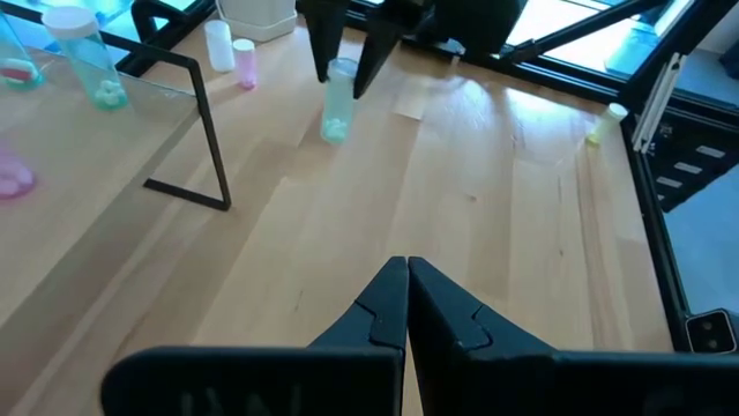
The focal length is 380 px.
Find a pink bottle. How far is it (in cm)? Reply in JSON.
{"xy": [245, 52], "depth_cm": 49.1}
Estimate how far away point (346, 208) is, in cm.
43.6
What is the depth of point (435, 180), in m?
0.486
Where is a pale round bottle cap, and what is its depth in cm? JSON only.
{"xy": [71, 22], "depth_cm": 22.6}
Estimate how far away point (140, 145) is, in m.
0.258
